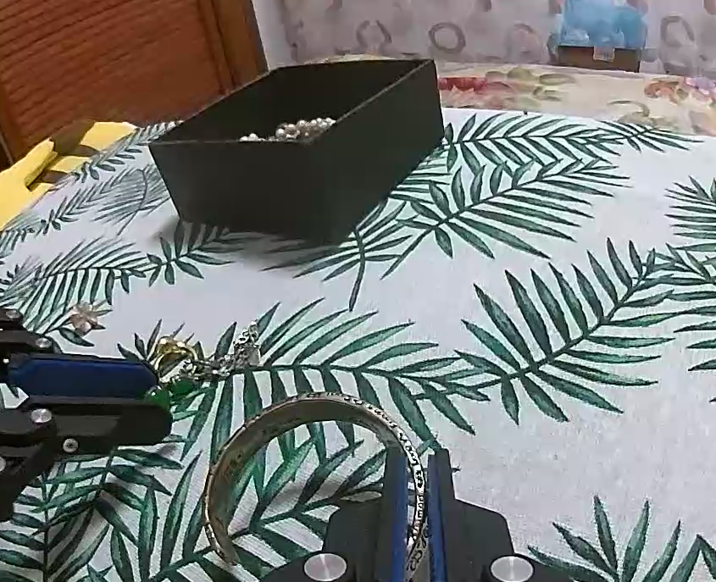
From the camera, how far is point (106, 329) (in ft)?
0.818

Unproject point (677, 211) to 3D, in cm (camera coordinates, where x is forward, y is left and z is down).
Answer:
(22.4, -15.8, -4.3)

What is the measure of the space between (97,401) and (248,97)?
25.0 cm

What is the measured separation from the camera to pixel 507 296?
0.203 metres

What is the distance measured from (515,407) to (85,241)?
0.319 m

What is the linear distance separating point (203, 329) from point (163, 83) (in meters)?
1.195

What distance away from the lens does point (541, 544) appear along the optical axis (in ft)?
0.407

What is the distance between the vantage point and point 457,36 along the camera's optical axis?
196.6 centimetres

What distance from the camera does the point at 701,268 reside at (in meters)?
0.190

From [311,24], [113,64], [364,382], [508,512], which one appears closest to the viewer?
[508,512]

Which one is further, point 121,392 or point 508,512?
point 121,392

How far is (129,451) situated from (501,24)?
2.137 meters

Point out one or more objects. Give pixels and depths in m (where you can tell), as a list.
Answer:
- leaf-print cloth [674, 359]: 0.159 m
- silver bangle [284, 444]

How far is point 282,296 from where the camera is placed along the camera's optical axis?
0.235 meters

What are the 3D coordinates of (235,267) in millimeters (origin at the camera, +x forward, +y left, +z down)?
(263, 63, -13)

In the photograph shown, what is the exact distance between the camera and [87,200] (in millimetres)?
409

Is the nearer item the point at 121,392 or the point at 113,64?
the point at 121,392

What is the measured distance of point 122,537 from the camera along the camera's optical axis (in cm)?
15.3
